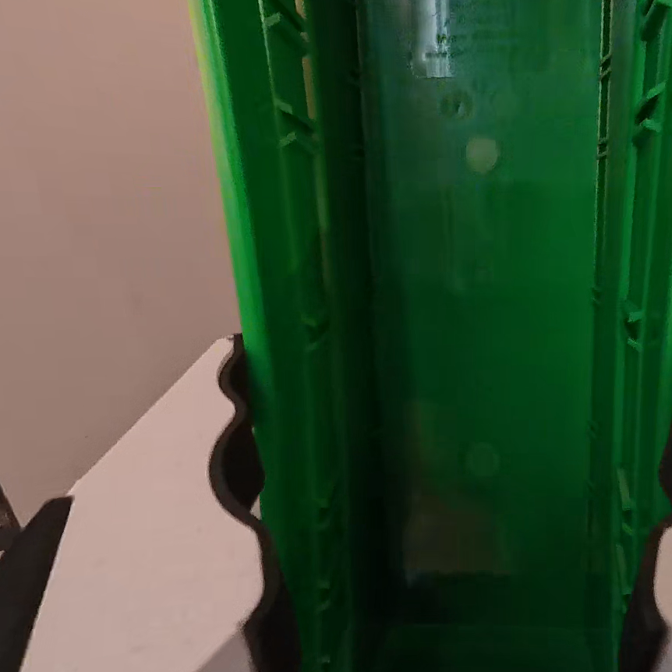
<question>What's the difference between how far the spot at pixel (538,641) is and how far the spot at pixel (266,381) is from the camera? (Unit: mm)</question>
<answer>65</answer>
<question>Depth to the green bin at (475,295), please. (Unit: mm)</question>
<answer>197</answer>
<question>Which one is more distant from the lens: the spot at pixel (571,156) or the spot at pixel (277,366)?</question>
<answer>spot at pixel (571,156)</answer>
<question>Please tell me the depth of the spot at pixel (660,355) as seen from the camera. (Unit: mm)</question>
<answer>114</answer>
